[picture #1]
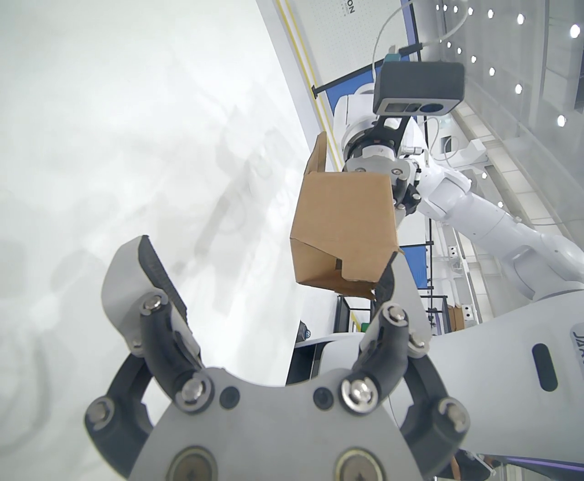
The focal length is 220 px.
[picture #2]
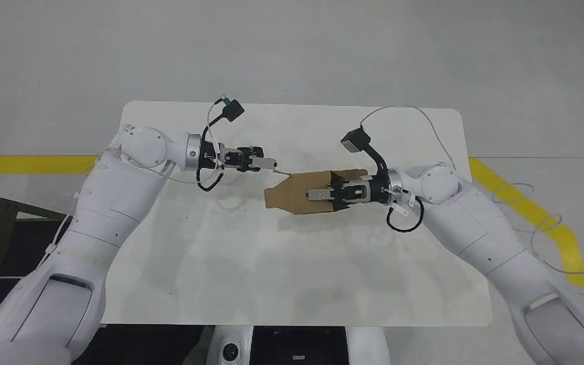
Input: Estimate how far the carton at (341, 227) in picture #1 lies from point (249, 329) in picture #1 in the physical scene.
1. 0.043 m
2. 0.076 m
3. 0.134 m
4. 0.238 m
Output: 4
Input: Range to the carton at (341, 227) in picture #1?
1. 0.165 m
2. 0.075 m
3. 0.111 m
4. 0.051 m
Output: 1
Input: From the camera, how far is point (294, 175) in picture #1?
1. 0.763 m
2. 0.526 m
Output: 2
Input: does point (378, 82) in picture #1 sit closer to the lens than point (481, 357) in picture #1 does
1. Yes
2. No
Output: 1
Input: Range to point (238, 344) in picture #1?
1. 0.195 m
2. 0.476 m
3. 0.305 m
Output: 3
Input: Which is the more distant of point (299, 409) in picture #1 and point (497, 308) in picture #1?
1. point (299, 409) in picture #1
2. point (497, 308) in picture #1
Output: 2
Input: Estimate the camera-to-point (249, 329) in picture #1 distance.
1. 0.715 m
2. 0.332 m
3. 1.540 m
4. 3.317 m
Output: 2
